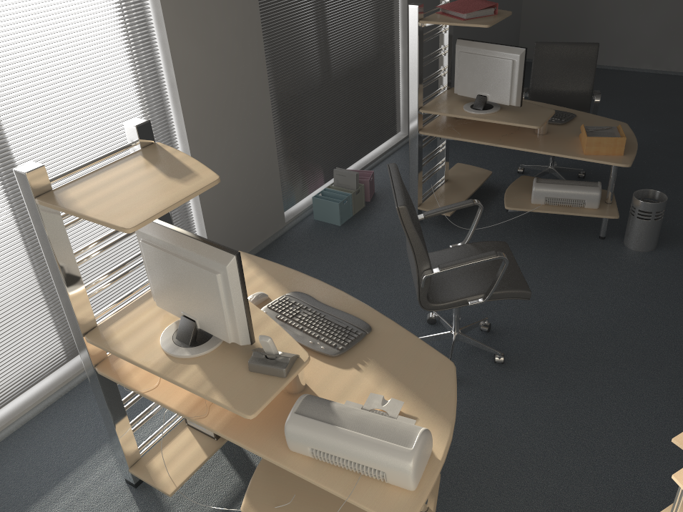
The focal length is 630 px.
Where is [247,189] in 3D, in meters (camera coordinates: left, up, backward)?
(0.65, 0.46, -4.37)

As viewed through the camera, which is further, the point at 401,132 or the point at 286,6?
the point at 401,132

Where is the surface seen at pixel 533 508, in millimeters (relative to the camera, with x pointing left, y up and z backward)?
(-805, -1059, -2671)

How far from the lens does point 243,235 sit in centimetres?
445

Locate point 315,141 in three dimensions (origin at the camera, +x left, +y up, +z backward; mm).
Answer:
(211, 912, -5039)

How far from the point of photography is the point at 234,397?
2.07 m

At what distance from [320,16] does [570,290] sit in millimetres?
2648

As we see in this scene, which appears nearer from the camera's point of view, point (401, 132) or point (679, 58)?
point (401, 132)

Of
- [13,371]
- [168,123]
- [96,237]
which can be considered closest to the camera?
[13,371]

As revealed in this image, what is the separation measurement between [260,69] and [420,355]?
2.53 meters

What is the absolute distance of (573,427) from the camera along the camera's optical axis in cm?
303

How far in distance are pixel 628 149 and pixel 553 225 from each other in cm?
86

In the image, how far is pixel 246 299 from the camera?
214 centimetres

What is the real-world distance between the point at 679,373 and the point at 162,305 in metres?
2.62

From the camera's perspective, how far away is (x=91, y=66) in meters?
3.19

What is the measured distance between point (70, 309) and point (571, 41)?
740 cm

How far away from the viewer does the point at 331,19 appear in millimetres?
4827

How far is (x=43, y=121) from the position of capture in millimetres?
3059

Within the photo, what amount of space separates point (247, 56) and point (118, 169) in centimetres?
204

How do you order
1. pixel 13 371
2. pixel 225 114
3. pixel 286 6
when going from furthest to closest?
1. pixel 286 6
2. pixel 225 114
3. pixel 13 371

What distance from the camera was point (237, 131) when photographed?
414cm

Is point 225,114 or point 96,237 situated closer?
point 96,237

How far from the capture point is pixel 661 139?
5.89 meters
